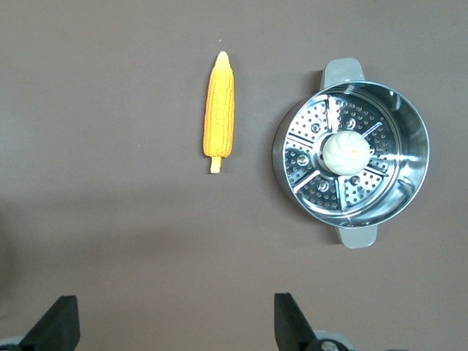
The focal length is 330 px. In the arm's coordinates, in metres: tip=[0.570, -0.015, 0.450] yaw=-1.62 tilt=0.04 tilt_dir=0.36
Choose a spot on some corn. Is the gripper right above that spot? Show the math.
Corn: pixel (219, 108)
Going straight down, the gripper lands at: (195, 191)
Offset right in the image ~ 0.043 m
Offset up in the image ~ 0.144 m
Image right, in the arm's axes = (cos(yaw), sin(yaw)) = (cos(-1.62), sin(-1.62)) = (-0.049, -0.999)
Image up, in the arm's axes = (-sin(yaw), cos(yaw)) = (0.999, -0.049)
Move = offset right * image right + offset up * image up = 0.043 * (-0.049, -0.999) + 0.144 * (0.999, -0.049) = (0.142, -0.050) m
Target = tip + move = (0.570, -0.015) + (0.142, -0.050) = (0.712, -0.065) m
Length of the move = sqrt(0.142**2 + (-0.050)**2) = 0.151 m
Lined up (within 0.02 m)? 0.151 >= 0.02, so no
